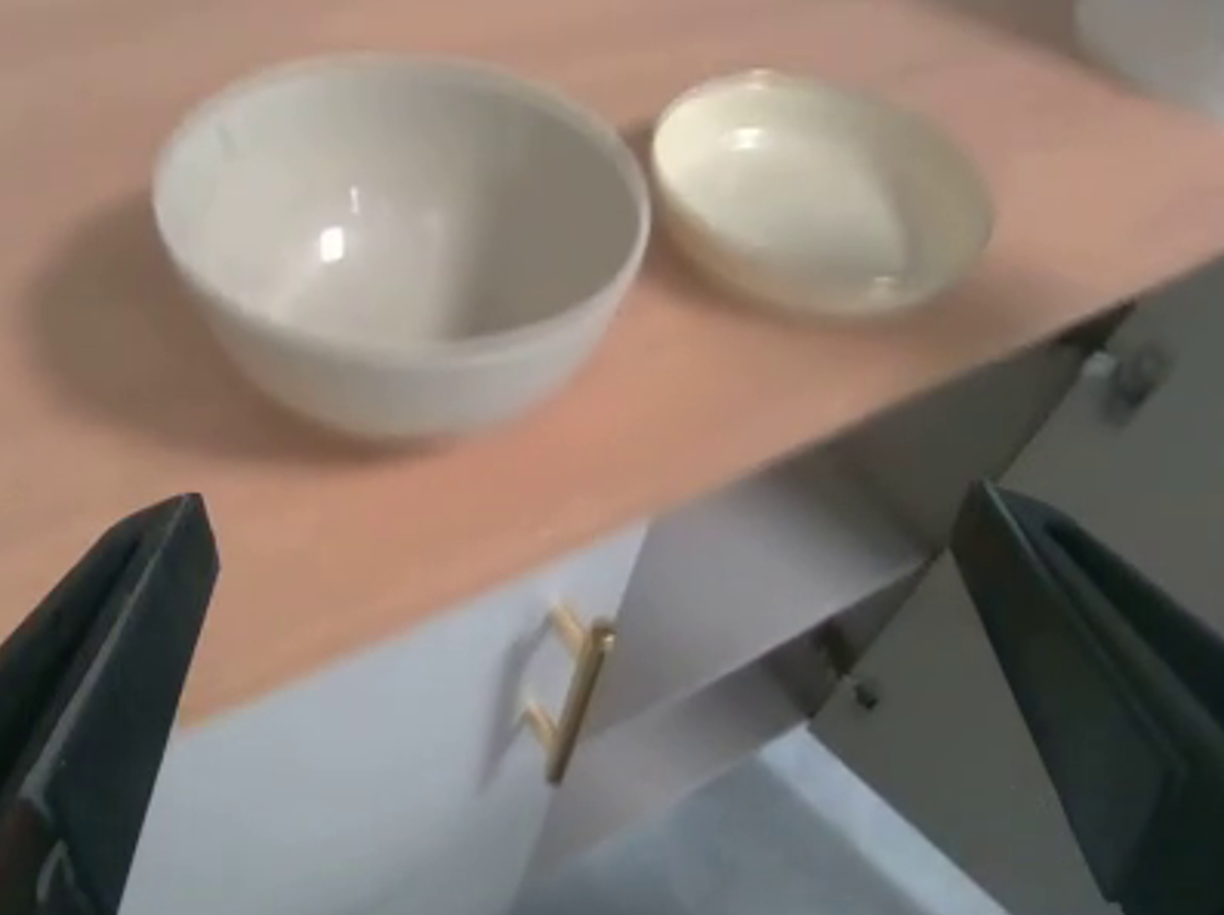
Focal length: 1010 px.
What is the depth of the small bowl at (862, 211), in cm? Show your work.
True size ≈ 14.0 cm
Opposite edges: (652, 154), (982, 245)
Size in pixels = √((982 − 652)² + (245 − 154)²) = 342 px
Depth = focal length × true size / size in pixels = 1010 × 14.0 / 342 = 41.3 cm
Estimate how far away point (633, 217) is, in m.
0.314
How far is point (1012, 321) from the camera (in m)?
0.421
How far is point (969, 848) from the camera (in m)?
0.970
